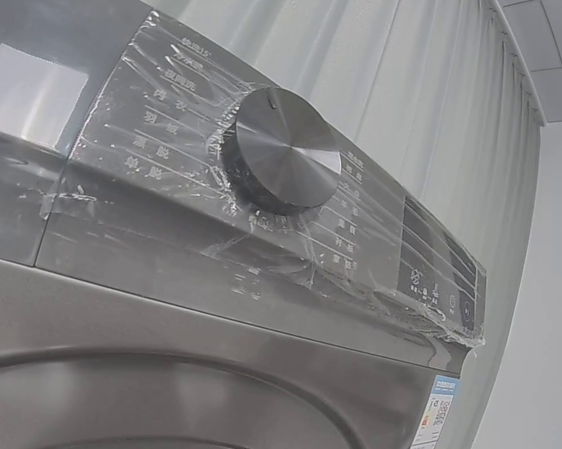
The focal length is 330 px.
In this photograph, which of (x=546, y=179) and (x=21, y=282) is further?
(x=546, y=179)

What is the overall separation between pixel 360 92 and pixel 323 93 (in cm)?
15.8

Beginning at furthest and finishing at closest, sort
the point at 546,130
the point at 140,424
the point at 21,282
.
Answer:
1. the point at 546,130
2. the point at 140,424
3. the point at 21,282

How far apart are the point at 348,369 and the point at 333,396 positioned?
20 millimetres

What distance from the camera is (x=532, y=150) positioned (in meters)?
2.184

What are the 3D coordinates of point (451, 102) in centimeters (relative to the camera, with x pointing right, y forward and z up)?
(74.0, 135.5, 57.9)

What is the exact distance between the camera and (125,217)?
0.120m

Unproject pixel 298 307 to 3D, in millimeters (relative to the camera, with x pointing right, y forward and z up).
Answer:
(9, 167, -44)

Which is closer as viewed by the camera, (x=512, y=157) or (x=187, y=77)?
(x=187, y=77)

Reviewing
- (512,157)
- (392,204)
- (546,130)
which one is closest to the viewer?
(392,204)

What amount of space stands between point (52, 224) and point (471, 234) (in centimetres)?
169.5

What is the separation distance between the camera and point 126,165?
0.379ft

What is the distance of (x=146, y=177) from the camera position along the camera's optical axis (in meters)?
0.119

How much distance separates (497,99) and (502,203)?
0.630 metres

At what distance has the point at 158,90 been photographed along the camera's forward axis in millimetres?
130

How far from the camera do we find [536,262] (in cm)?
199.4

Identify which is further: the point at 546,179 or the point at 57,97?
the point at 546,179

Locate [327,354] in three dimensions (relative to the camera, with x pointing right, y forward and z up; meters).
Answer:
(0.027, 0.179, -0.076)

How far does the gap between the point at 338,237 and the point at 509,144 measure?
7.338 feet

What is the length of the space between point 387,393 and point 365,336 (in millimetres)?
64

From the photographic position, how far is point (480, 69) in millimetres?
1587

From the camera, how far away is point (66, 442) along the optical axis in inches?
4.28

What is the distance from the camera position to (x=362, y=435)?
20.3 centimetres
